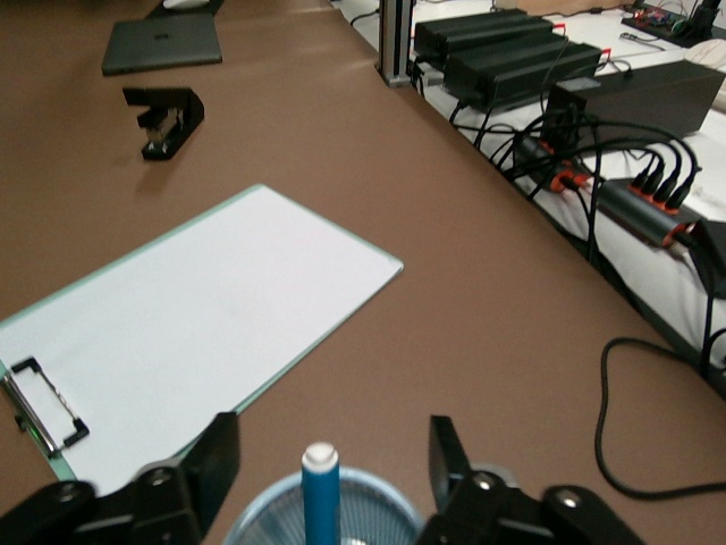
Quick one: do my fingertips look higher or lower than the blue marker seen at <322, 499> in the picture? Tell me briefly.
In the picture, the fingertips appear higher than the blue marker seen at <322, 499>.

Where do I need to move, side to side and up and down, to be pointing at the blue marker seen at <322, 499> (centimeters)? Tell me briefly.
0.6cm to the left and 3.2cm down in the gripper's frame.

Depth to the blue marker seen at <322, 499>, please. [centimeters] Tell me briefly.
It's roughly 17.6cm from the lens.

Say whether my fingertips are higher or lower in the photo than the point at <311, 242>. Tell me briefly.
The fingertips are lower in the photo.

